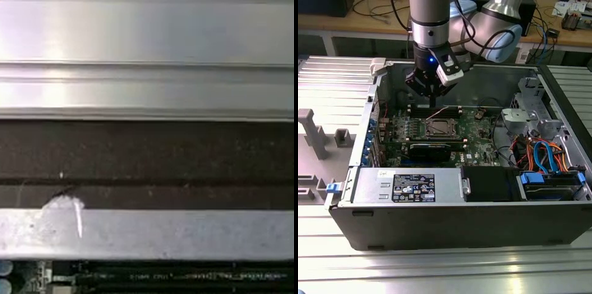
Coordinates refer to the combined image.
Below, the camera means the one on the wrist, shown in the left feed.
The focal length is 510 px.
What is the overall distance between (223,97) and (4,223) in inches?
7.97

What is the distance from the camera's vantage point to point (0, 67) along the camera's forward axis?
26.8cm

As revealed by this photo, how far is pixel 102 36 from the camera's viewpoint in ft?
0.86

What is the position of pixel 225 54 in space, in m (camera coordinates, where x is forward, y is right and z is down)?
(0.259, 0.040, -0.047)

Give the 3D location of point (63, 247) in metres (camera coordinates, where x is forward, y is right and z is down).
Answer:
(0.069, -0.011, 0.013)

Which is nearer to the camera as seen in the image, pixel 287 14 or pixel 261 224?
pixel 261 224

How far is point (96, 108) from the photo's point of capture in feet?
0.86

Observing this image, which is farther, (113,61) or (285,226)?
(113,61)

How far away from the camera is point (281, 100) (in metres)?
0.26

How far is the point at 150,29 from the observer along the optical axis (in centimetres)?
26.2

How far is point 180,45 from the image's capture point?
0.855ft

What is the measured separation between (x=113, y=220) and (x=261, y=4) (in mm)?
215

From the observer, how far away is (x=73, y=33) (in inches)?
10.43

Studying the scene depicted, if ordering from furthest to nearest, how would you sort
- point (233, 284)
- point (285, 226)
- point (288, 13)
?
point (288, 13) → point (233, 284) → point (285, 226)

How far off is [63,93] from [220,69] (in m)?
0.08

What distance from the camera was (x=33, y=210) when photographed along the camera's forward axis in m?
0.07

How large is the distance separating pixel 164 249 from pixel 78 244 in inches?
0.45
